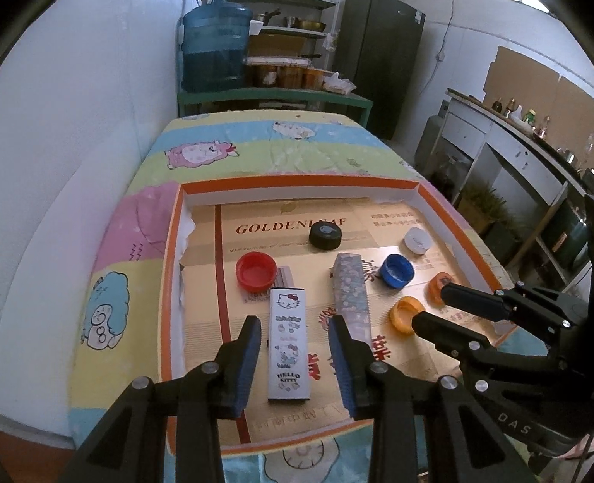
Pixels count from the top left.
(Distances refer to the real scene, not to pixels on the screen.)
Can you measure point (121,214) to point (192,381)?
About 9.8 inches, straight-line.
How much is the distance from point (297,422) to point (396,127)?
Straight line: 99.2 inches.
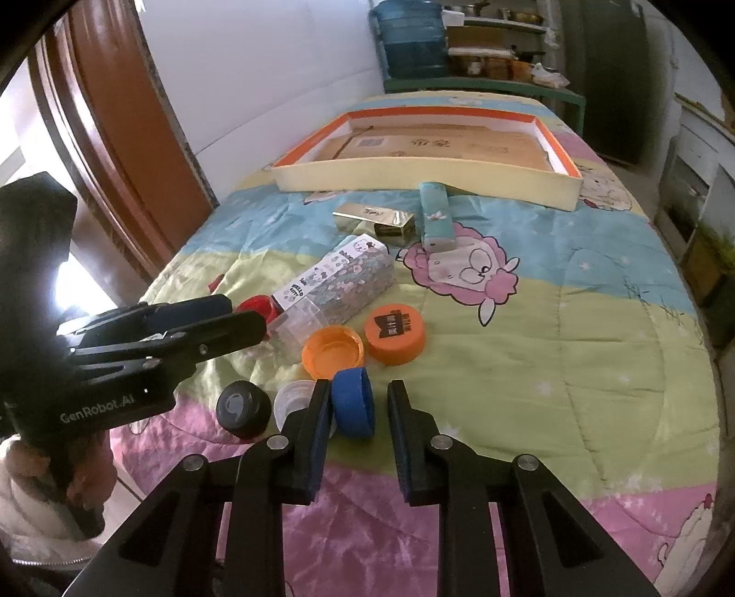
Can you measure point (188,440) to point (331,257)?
About 5.8 inches, straight-line.
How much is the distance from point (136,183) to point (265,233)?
Straight line: 6.7 inches.
